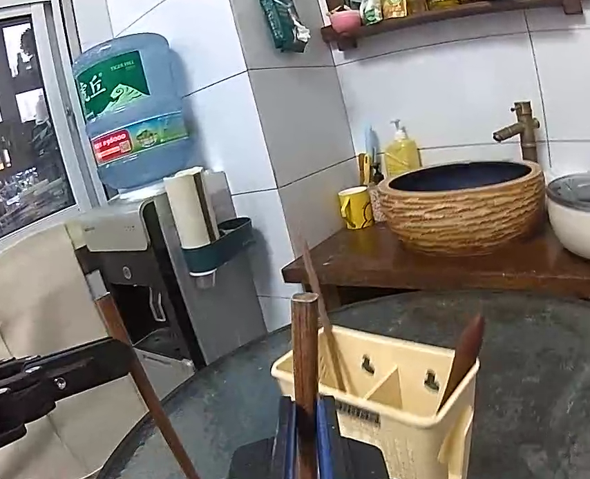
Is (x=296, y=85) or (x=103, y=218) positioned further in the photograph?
(x=296, y=85)

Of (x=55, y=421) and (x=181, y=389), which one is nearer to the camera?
(x=181, y=389)

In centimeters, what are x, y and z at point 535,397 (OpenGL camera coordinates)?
(27.1, -16.9, -39.9)

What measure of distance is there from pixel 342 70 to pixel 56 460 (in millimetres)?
1440

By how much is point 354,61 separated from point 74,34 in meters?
0.86

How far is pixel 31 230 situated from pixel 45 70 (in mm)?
478

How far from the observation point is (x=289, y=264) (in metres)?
1.09

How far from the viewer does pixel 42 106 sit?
106.7 centimetres

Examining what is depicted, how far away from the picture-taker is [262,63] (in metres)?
0.99

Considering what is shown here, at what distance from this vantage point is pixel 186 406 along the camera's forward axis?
0.55 meters

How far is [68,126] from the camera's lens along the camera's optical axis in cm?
110.3

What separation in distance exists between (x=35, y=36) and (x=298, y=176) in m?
0.91

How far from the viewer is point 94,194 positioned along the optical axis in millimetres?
1182

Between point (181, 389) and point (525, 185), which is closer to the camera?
point (181, 389)

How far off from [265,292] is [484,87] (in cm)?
83.6

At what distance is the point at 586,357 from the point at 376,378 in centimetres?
31.8

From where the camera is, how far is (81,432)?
1.04 m

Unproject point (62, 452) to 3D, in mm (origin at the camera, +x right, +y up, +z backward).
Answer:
(-680, -587, -977)

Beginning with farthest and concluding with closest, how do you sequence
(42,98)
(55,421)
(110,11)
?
1. (110,11)
2. (42,98)
3. (55,421)

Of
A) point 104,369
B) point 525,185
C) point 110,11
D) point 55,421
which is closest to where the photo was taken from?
point 104,369

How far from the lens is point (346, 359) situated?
34.8 cm

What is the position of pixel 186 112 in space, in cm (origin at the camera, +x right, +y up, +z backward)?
(-29.3, 35.5, -110.7)

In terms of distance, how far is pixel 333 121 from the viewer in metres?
1.23
